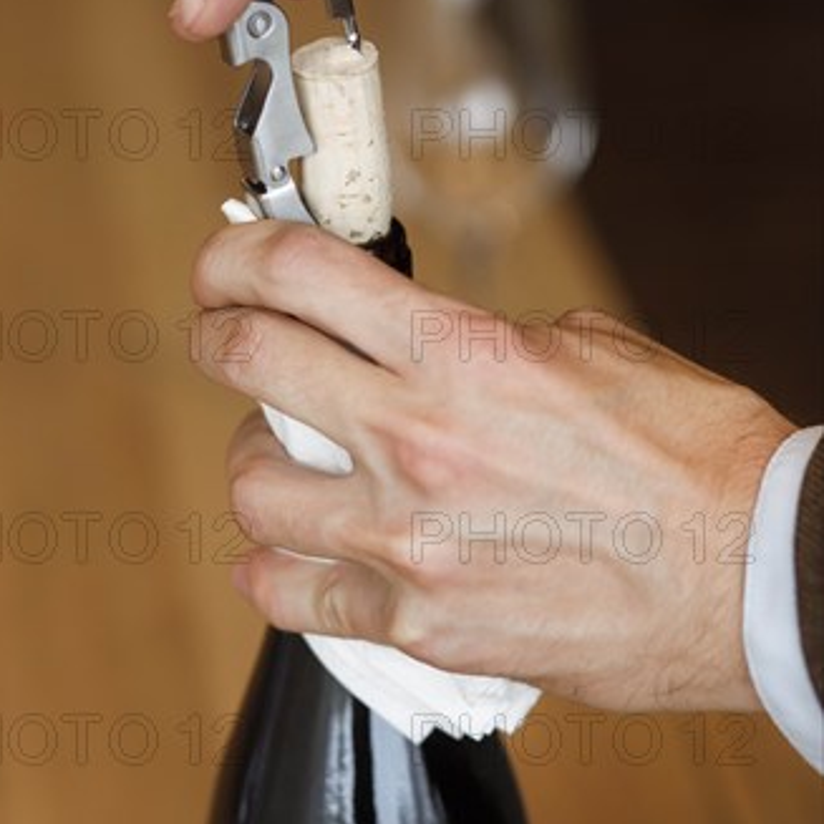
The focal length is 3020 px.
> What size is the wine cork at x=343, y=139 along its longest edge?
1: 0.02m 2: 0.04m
2
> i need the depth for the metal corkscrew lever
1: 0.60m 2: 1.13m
1
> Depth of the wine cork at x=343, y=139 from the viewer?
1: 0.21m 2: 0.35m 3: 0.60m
3
